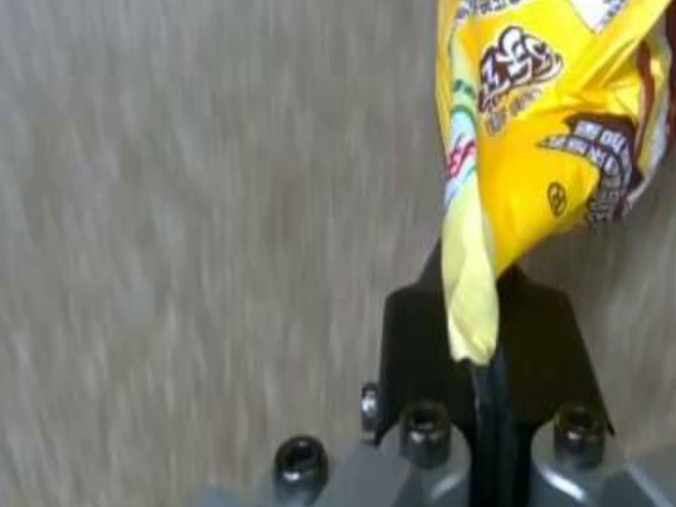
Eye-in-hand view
What is the distance between the camera and the spot at <28, 320>? I need it in cm.

15 cm

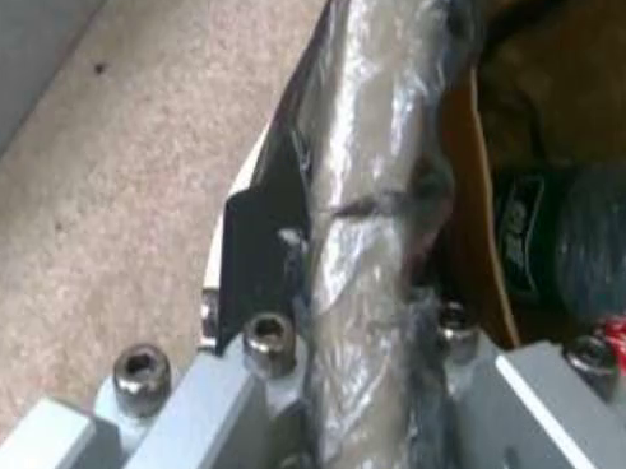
What is the distance between the camera and the spot at <82, 50>? I need it in cm.

50 cm

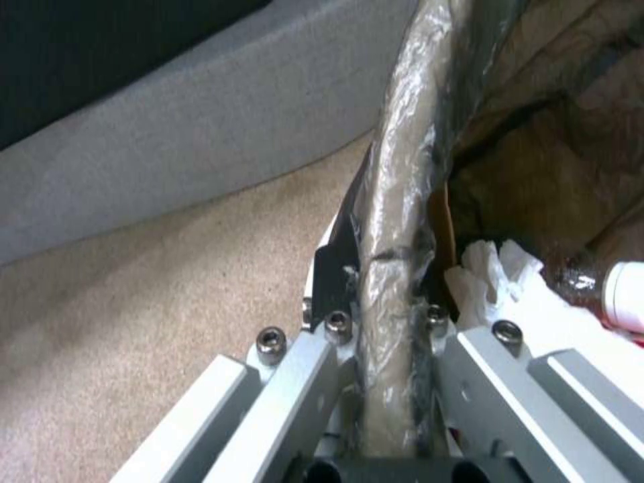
What is the distance between the camera and the spot at <128, 129>? I need it in cm.

38 cm

